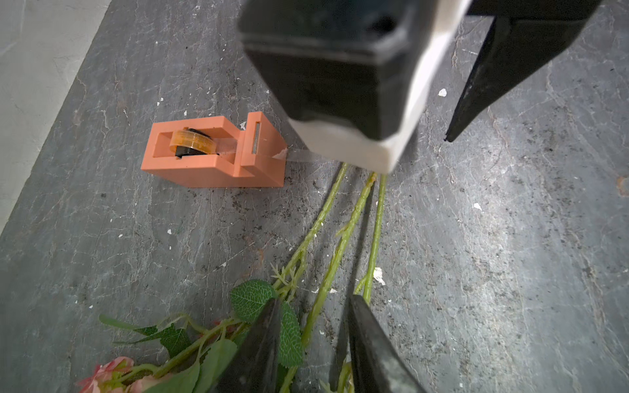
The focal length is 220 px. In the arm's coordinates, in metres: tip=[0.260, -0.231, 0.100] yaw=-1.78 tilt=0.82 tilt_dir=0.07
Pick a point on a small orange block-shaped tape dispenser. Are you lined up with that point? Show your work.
Small orange block-shaped tape dispenser: pixel (210, 169)
Where the gripper would land if lowered straight down: (346, 290)
Error right in the picture: about -0.097 m
Error up in the picture: about 0.088 m
Picture right, in the arm's axes = (cos(yaw), sin(yaw)) = (cos(-1.78), sin(-1.78)) = (-0.208, -0.978)
Picture up, in the arm's axes = (-sin(yaw), cos(yaw)) = (0.978, -0.208)
Move = error right * picture right + error up * picture up = -0.097 * (-0.208, -0.978) + 0.088 * (0.978, -0.208) = (0.106, 0.077) m
Target = tip + move = (0.260, -0.231) + (0.106, 0.077) = (0.366, -0.154) m
Length of the move = sqrt(0.106^2 + 0.077^2) = 0.131 m
Lined up (within 0.02 m)? 0.131 >= 0.02, so no
